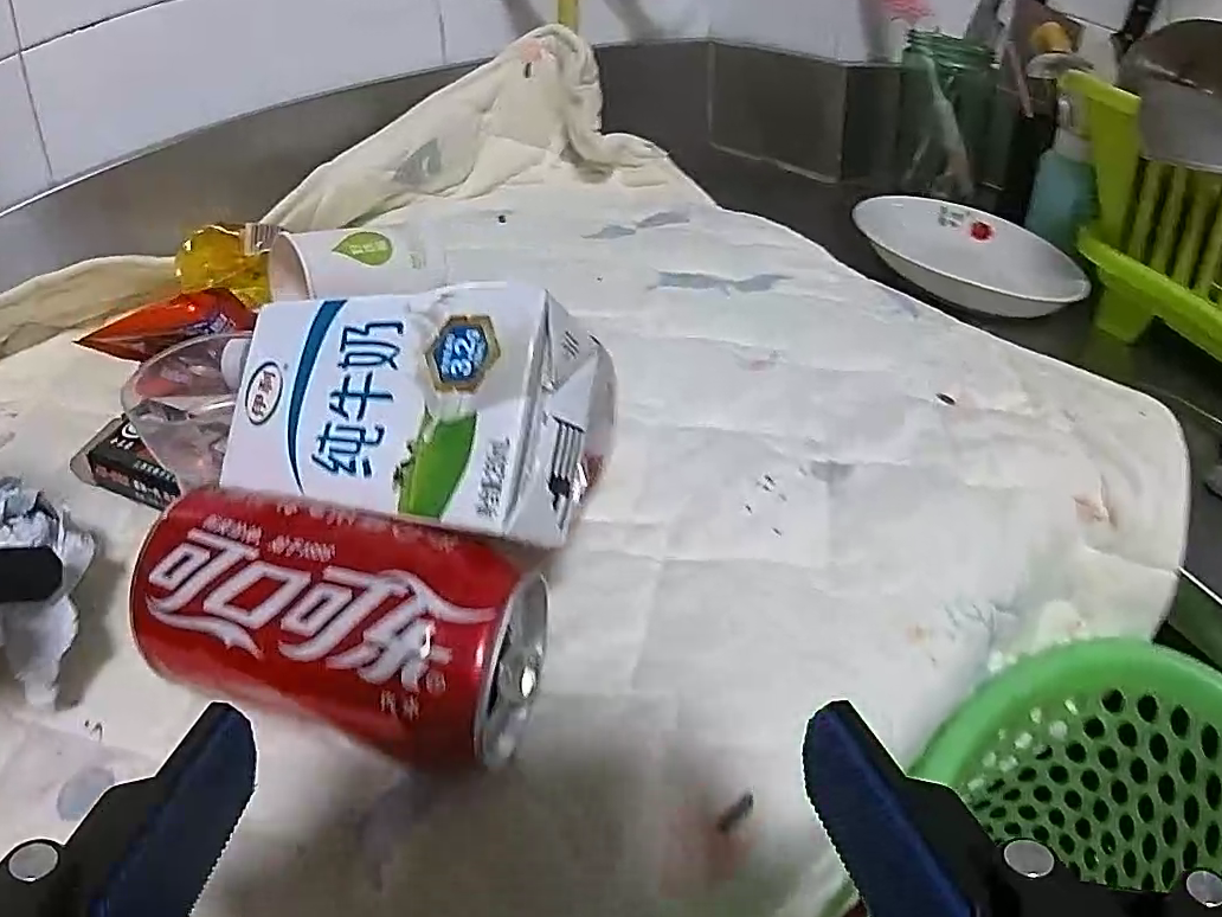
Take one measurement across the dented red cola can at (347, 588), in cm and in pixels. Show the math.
True size ≈ 5.3 cm
Endpoints: (306, 712), (372, 515)
Size in pixels = √((372 − 306)² + (712 − 515)²) = 208 px
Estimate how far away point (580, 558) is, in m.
0.262
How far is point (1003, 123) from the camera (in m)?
0.516
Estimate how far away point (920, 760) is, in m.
0.224
